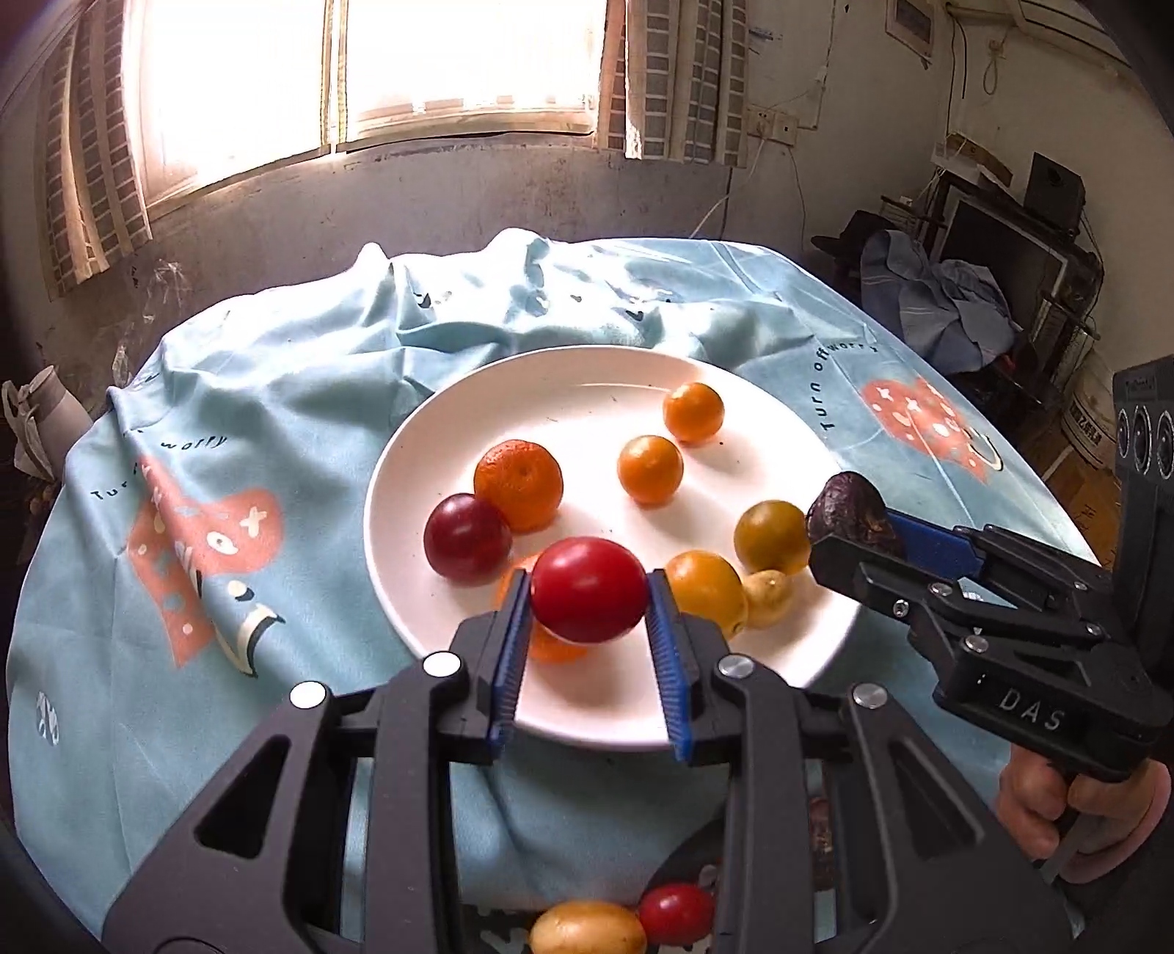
Q1. If you covered the left half of this photo with your hand, would most of the light blue cloth at (x=263, y=412) still be visible?
Options: yes | no
A1. no

Q2. Suppose the lens faces south horizontally: is the light blue cloth at (x=263, y=412) more to the west or east of the image centre?
Options: west | east
A2. east

